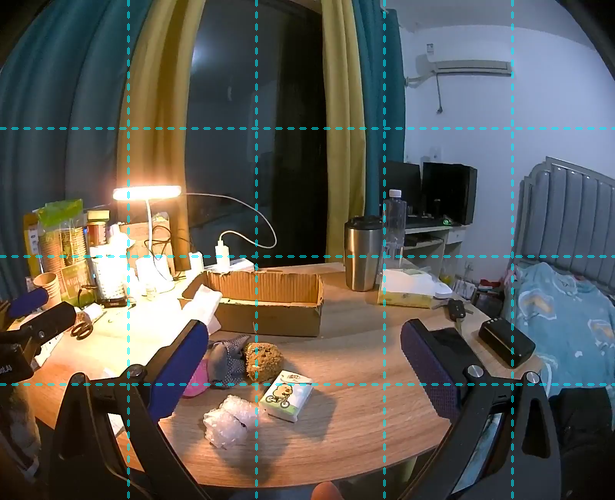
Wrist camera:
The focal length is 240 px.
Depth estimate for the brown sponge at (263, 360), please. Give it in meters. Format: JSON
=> {"answer_m": 0.292}
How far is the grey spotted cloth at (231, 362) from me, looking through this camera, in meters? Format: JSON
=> {"answer_m": 0.289}
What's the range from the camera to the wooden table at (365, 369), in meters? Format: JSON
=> {"answer_m": 0.308}
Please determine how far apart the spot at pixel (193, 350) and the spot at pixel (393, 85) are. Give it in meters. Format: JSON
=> {"answer_m": 1.878}
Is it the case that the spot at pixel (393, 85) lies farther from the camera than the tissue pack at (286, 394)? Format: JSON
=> {"answer": true}
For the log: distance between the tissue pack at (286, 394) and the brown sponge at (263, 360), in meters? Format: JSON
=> {"answer_m": 0.064}
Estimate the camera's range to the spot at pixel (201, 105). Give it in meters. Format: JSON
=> {"answer_m": 0.831}
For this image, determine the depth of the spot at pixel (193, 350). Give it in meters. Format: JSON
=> {"answer_m": 0.088}
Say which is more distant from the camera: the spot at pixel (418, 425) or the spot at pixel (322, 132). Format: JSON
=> {"answer": "spot at pixel (322, 132)"}
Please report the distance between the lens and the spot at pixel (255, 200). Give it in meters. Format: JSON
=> {"answer_m": 1.104}
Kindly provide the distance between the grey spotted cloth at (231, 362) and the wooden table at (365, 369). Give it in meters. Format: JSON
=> {"answer_m": 0.192}
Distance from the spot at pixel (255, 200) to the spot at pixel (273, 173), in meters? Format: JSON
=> {"answer_m": 0.166}
